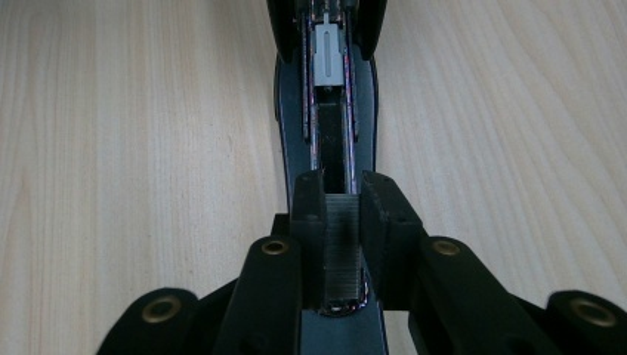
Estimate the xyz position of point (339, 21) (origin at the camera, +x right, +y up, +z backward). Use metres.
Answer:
(0.011, 0.066, -0.137)

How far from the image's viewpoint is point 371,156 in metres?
0.155

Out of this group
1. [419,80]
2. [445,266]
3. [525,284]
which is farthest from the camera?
[419,80]

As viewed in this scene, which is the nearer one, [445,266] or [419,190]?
[445,266]

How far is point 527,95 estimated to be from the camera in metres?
0.174

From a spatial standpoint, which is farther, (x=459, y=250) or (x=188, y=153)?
(x=188, y=153)

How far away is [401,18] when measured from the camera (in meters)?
0.186

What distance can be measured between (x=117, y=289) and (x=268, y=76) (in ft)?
0.439

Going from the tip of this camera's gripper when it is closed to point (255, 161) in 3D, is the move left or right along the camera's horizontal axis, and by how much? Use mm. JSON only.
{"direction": "left", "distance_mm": 39}

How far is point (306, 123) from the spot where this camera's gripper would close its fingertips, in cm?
3.6

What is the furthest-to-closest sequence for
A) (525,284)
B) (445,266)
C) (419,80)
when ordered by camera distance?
(419,80) → (525,284) → (445,266)

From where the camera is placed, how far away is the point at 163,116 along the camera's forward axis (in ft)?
0.576

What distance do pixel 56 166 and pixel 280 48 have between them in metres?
0.136

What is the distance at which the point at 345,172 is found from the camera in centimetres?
12.0

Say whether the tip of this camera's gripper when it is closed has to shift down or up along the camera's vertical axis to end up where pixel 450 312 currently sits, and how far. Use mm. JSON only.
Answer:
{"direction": "down", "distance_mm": 17}

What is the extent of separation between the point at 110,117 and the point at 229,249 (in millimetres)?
100

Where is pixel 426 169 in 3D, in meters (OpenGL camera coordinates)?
(0.059, 0.004, -0.166)

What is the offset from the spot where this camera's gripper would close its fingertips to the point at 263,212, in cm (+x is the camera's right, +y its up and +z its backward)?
(-3.4, -1.1, -5.1)

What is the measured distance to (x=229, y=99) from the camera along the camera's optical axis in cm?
17.7

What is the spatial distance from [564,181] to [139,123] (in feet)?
0.740

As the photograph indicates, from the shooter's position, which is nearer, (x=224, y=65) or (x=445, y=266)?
(x=445, y=266)

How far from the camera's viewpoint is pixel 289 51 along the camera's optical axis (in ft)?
0.475

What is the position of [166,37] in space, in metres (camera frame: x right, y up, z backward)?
(-0.085, 0.081, -0.186)

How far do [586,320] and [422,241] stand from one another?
0.099ft

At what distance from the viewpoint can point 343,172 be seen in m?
0.120

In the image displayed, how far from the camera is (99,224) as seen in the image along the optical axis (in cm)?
16.3

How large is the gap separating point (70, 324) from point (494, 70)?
254 mm
